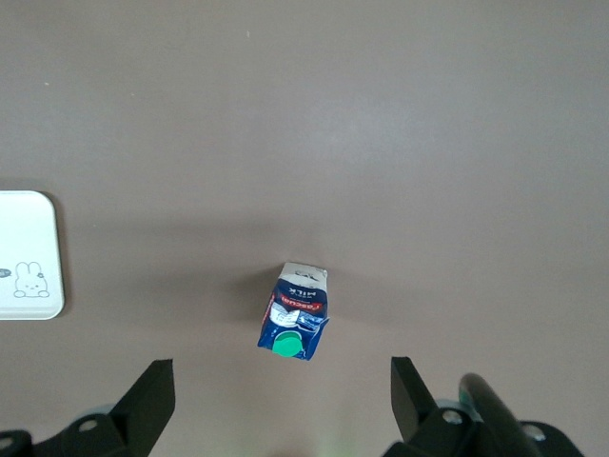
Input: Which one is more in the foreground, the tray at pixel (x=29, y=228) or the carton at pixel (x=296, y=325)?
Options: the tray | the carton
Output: the carton
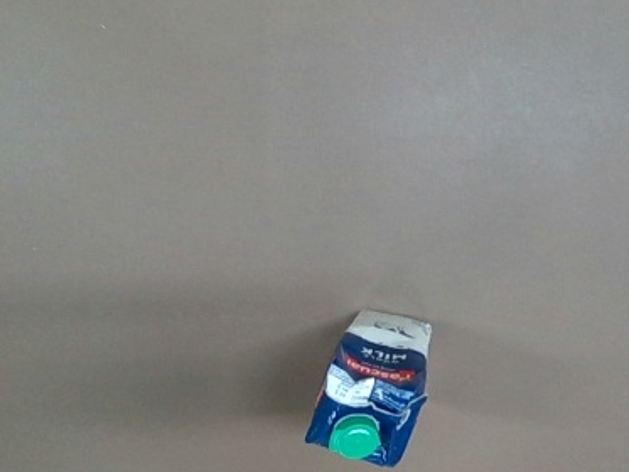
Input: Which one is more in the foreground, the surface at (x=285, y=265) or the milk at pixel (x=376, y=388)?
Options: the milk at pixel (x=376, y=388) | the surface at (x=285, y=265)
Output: the milk at pixel (x=376, y=388)
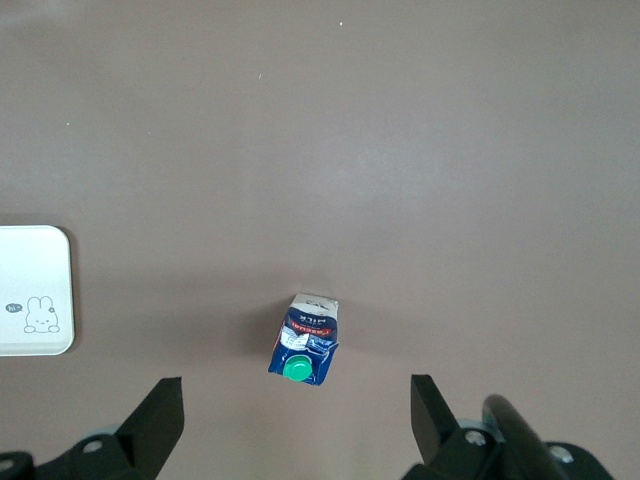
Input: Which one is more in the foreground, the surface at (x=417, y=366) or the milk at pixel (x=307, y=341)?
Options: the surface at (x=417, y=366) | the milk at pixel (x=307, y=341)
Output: the milk at pixel (x=307, y=341)
